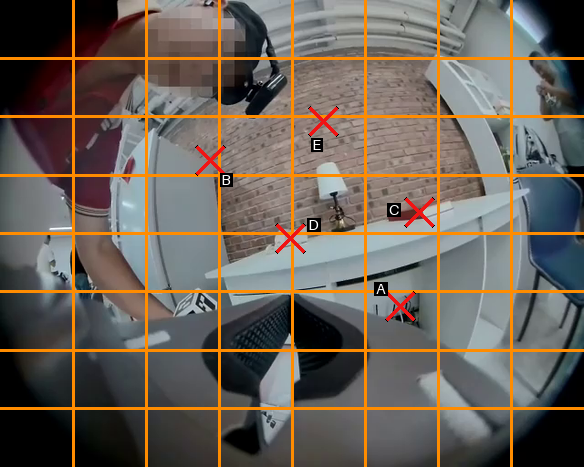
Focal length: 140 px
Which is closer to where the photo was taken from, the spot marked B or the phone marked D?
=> the phone marked D
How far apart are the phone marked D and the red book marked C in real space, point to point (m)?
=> 0.556 m
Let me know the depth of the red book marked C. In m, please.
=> 0.369 m
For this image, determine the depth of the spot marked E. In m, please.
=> 0.829 m
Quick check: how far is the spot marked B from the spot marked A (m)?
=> 1.880 m
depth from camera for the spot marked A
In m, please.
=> 0.693 m
